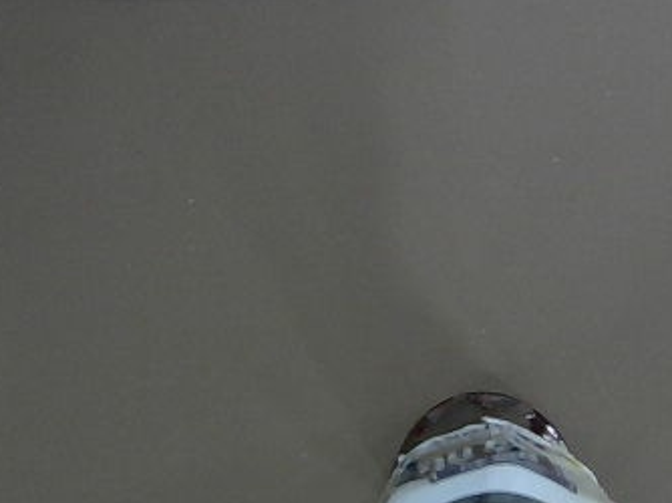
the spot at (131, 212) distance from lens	0.372 m
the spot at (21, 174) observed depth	0.379 m
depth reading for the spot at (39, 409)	0.372 m
